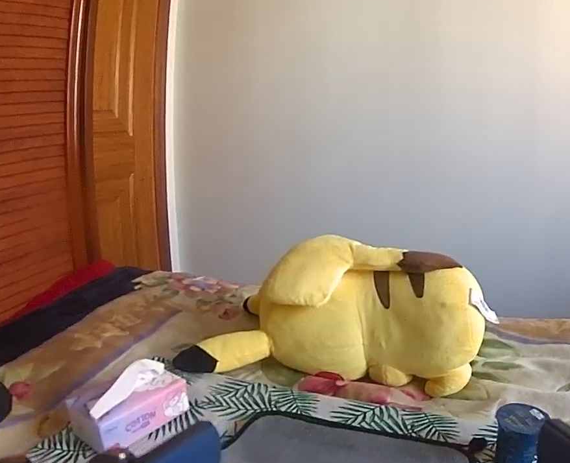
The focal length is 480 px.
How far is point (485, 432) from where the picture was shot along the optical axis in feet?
1.796

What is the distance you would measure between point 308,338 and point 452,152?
3.640 ft

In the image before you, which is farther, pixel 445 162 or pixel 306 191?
pixel 306 191

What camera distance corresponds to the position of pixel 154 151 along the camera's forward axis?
2.031 m

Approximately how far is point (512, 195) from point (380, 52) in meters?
0.701

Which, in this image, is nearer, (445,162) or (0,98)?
(0,98)

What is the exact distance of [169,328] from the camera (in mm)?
929

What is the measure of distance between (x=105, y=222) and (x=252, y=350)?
124.0 centimetres

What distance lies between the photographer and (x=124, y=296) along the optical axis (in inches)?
40.84

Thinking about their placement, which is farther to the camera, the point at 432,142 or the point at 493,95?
the point at 432,142

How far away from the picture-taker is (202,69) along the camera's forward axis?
6.529 ft

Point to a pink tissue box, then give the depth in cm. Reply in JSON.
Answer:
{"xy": [129, 412], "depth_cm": 55.0}

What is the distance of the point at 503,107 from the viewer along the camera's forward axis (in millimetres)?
1493

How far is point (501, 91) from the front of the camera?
58.56 inches

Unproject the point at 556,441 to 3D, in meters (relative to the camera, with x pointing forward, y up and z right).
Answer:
(0.096, -0.051, 0.066)

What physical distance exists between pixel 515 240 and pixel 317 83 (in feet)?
3.061

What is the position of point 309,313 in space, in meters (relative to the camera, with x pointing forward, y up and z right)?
(0.751, -0.129, 0.038)

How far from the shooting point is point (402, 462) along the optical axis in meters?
0.496
